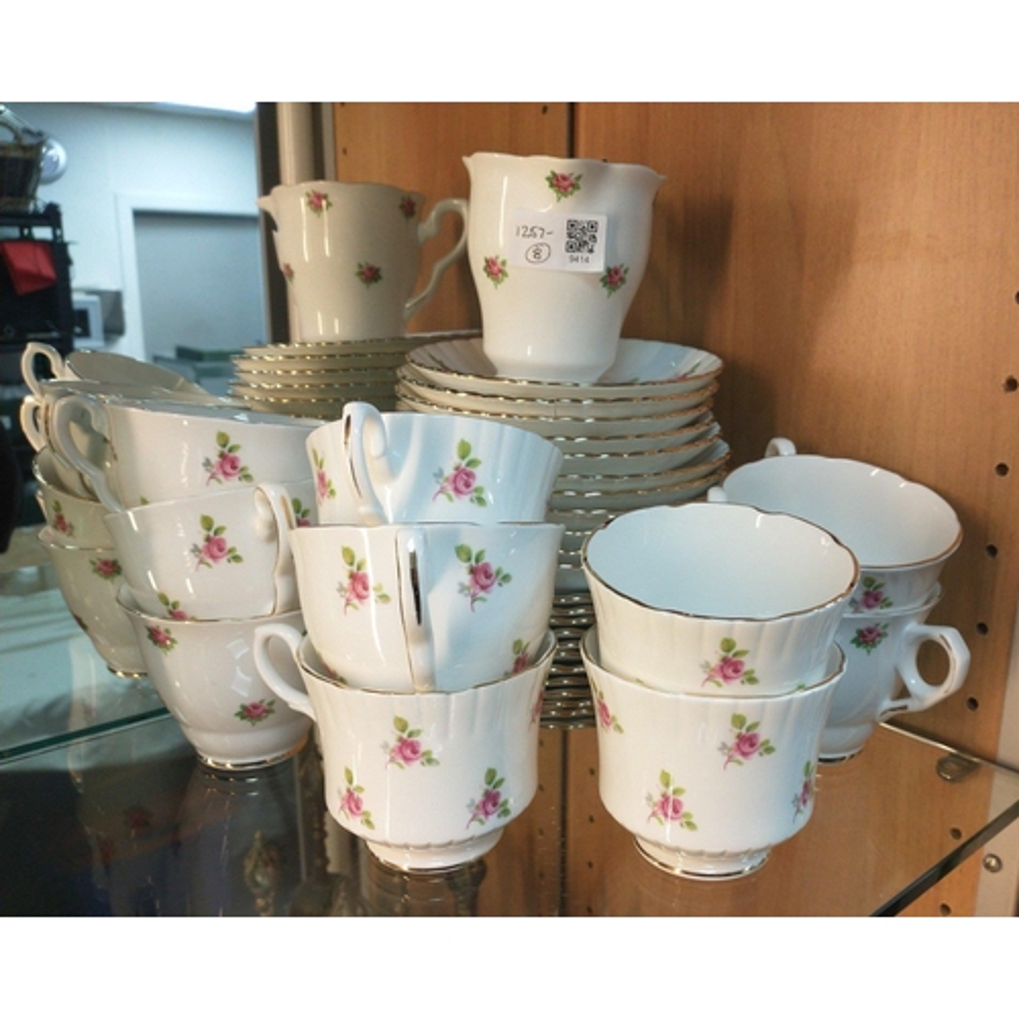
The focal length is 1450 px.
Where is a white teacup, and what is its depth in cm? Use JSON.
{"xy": [420, 757], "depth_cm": 48.7}
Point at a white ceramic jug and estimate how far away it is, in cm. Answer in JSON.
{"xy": [557, 259], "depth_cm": 56.8}
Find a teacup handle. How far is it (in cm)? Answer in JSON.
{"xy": [416, 608], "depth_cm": 47.2}
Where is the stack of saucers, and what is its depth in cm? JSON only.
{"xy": [596, 447], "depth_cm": 57.0}
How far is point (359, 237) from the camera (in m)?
0.658
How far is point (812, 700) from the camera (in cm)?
48.1
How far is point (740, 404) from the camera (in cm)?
63.5
